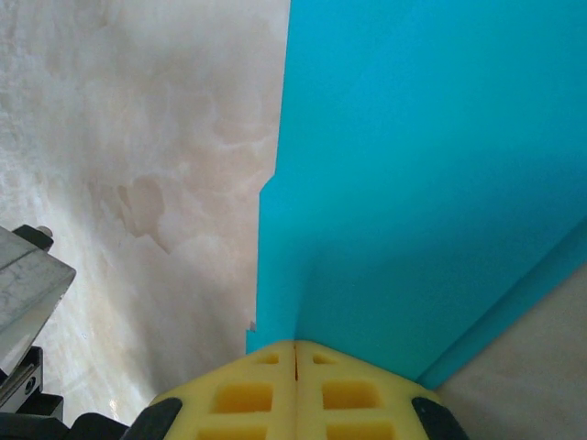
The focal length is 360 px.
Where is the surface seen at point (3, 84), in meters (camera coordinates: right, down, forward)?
(-0.219, -0.105, 0.270)

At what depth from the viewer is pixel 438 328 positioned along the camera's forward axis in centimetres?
6.5

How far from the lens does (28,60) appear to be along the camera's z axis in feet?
0.712

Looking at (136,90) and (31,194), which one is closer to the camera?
(136,90)

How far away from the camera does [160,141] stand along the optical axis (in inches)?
4.98

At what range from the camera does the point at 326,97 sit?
0.244ft

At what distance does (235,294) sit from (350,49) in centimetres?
7.5

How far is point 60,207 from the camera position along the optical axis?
0.710 feet

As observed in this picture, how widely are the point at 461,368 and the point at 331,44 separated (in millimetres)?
68

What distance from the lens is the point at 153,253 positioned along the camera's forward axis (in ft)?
0.469

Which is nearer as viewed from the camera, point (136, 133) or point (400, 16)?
point (400, 16)

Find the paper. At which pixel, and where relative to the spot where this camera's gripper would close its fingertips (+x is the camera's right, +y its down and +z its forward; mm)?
(413, 182), offset (21, -43, -29)

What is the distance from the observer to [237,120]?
9.8cm

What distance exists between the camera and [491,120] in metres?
0.054

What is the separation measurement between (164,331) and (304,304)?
0.278 feet

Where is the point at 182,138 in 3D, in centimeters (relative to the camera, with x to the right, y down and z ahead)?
(-3.6, -2.8, 11.8)

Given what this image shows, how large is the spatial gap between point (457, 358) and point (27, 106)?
28.5 cm

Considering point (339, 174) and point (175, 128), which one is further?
point (175, 128)
